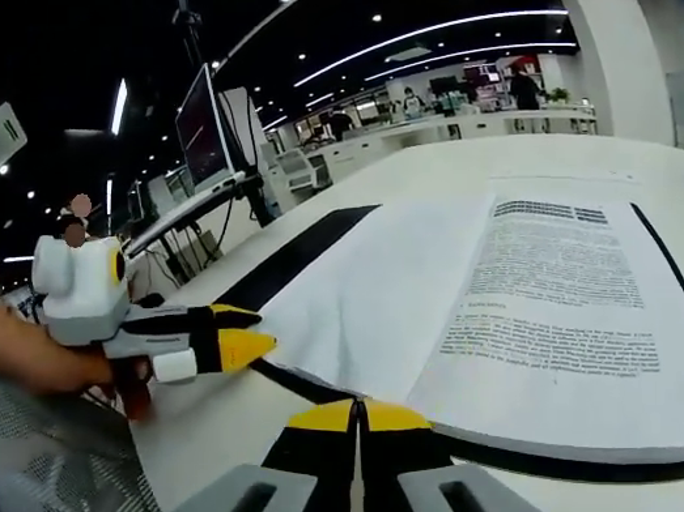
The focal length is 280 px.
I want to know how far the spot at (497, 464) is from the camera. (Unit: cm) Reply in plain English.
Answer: I'd estimate 7.8 centimetres.
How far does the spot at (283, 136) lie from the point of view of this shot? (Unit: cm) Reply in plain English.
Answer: 546.0 centimetres.
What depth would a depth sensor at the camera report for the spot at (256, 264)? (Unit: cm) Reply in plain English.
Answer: 40.2 centimetres or so.
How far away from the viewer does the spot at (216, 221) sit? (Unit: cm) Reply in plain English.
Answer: It's about 192.9 centimetres away.
